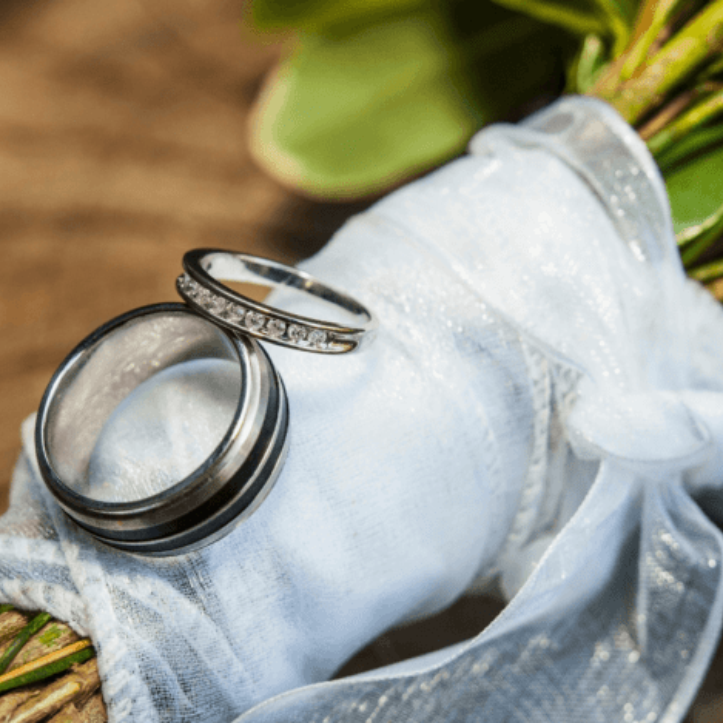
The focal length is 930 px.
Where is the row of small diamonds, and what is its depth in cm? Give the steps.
Position in the image: (253, 318)
Edges: (179, 289), (329, 346)
Size in the image = √((329 - 179)² + (346 - 289)²) = 160 px
Actual size ≈ 1.5 cm
Distance = focal length × actual size / size in the image = 930 × 1.5 / 160 = 8.7 cm
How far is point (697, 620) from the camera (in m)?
0.104
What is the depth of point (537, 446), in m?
0.100
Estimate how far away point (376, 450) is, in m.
0.093
